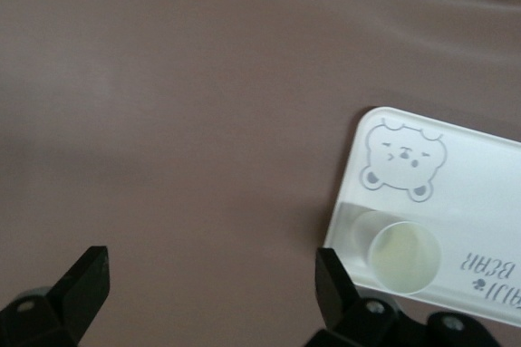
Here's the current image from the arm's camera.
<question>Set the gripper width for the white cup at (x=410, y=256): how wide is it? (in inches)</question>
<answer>Approx. 2.9 inches.</answer>
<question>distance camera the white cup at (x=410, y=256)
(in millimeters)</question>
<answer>Approx. 394 millimeters.</answer>
